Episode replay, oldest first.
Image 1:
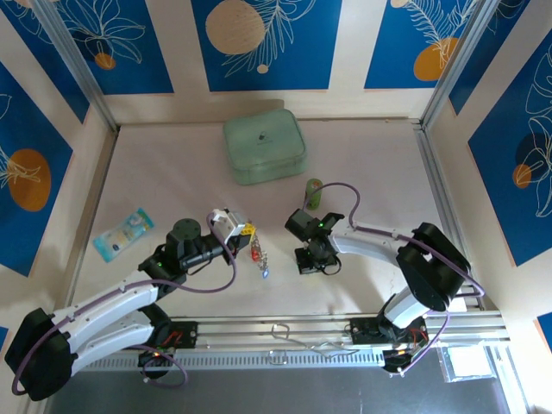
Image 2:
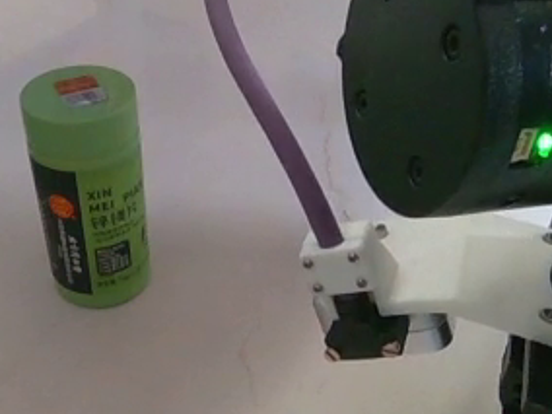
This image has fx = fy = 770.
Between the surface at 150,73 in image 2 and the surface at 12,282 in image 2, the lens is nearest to the surface at 12,282 in image 2.
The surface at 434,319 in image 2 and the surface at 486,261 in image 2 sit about 1.1 in from each other.
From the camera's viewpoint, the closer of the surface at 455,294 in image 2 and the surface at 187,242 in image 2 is the surface at 455,294 in image 2.
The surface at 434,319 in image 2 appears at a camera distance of 9.3 in.
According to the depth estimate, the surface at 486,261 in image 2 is 8.6 in from the camera.
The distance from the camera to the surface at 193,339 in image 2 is 14.1 in.
